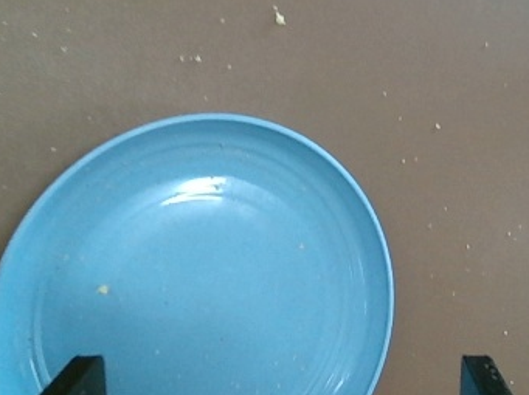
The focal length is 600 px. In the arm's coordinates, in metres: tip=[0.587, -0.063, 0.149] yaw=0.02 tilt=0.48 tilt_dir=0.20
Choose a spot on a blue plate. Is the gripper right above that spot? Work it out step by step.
Blue plate: at (205, 251)
Spot straight below the gripper: (168, 269)
Error right in the picture ~ 0.019 m
Error up in the picture ~ 0.008 m
Picture right, in the arm's axes = (cos(yaw), sin(yaw)) = (cos(0.02), sin(0.02)) = (1.000, 0.020)
Picture up, in the arm's axes = (-sin(yaw), cos(yaw)) = (-0.020, 1.000)
Move = error right * picture right + error up * picture up = 0.019 * (1.000, 0.020) + 0.008 * (-0.020, 1.000) = (0.019, 0.008) m
Goal = tip + move = (0.587, -0.063) + (0.019, 0.008) = (0.606, -0.055) m
Length of the move = sqrt(0.019**2 + 0.008**2) = 0.021 m
Lined up (within 0.02 m)? 0.021 >= 0.02, so no
